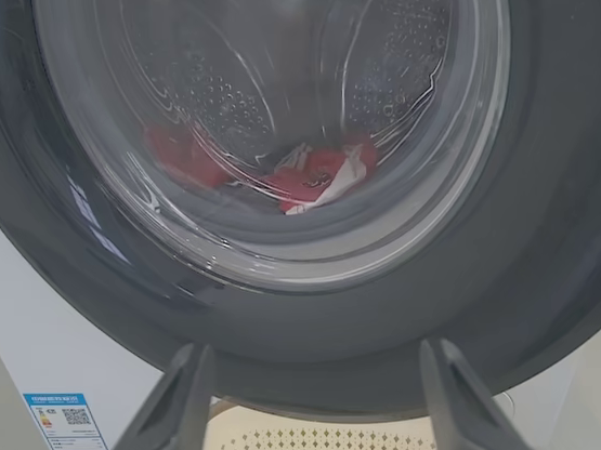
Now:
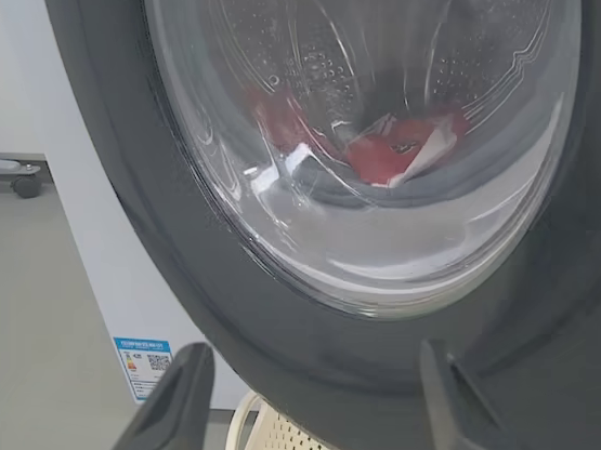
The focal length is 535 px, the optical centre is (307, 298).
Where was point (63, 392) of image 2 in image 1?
out of view
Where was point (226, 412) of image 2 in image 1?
out of view
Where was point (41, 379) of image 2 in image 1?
out of view
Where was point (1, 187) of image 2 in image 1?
out of view
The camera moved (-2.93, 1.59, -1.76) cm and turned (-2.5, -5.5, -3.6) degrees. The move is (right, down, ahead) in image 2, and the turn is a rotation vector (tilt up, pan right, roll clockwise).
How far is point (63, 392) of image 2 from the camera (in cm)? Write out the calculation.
In image 1: out of view, so can't triangulate
Depth ≈ 70.4 cm
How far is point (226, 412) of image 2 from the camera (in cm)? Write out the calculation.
In image 1: out of view, so can't triangulate
Depth ≈ 65.6 cm
